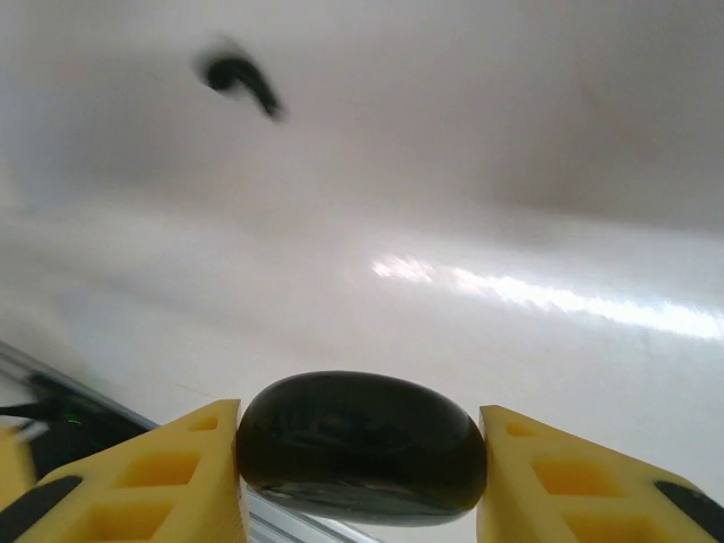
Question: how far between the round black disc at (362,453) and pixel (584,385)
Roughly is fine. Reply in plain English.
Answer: About 109 mm, straight-line.

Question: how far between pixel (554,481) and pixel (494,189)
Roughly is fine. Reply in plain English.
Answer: About 93 mm, straight-line.

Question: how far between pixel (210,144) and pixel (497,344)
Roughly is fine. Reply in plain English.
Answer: About 144 mm, straight-line.

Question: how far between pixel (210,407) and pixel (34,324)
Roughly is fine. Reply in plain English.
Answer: About 385 mm, straight-line.

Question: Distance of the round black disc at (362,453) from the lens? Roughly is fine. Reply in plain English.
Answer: 72 mm.

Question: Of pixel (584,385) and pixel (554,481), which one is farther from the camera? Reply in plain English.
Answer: Probably pixel (584,385).

